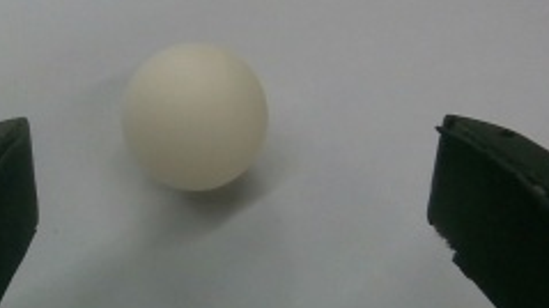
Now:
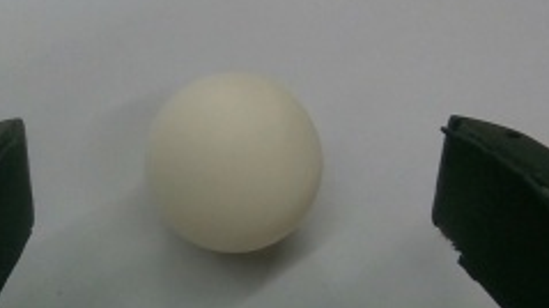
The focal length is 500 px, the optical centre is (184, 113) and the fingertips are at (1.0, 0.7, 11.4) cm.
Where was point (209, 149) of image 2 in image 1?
[173, 107]
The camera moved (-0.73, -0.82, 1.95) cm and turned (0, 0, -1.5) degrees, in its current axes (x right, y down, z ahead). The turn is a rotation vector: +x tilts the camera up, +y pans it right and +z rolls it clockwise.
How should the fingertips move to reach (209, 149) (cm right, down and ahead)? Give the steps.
Same point in image 1: (173, 107)
Lens distortion: small
With the camera's turn undone = (173, 107) rotated by (0, 0, 1.5) degrees = (173, 107)
Disparity in y = 107 − 149 = -42 px
Pixels from centre = 107 − 113 = -6 px
Depth = (focal length × move down − pixels from centre × move ahead) / disparity = (500 × (-0.82) − (-6) × 1.95) / (-42) = (-410 − (-11.7)) / (-42) = -398.3 / (-42) = 9.5 cm
Right of the camera = (x − centre x) × depth / focal length = (209 − 184) × 9.5 / 500 = 0.5 cm
Down from the camera = (y − centre y) × depth / focal length = (149 − 113) × 9.5 / 500 = 0.7 cm
Offset = (right, down, depth) − fingertips = (0.5, 0.7, 9.5) − (1.0, 0.7, 11.4) = (-0.5, 0.0, -1.9) cm
Would closing now pinch that exact spot? yes
